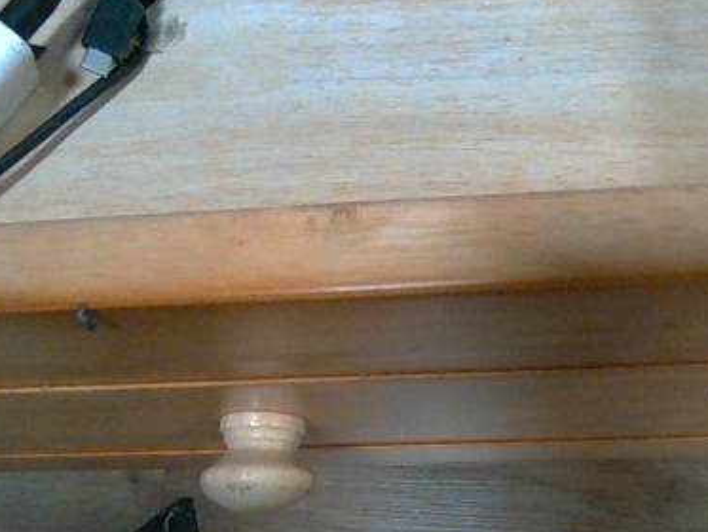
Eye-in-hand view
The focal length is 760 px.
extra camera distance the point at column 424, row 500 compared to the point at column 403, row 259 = 39.2 cm
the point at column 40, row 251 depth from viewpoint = 11.3 cm
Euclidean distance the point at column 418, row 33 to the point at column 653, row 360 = 15.9 cm
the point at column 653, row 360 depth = 12.3 cm
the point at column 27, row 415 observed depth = 17.0 cm
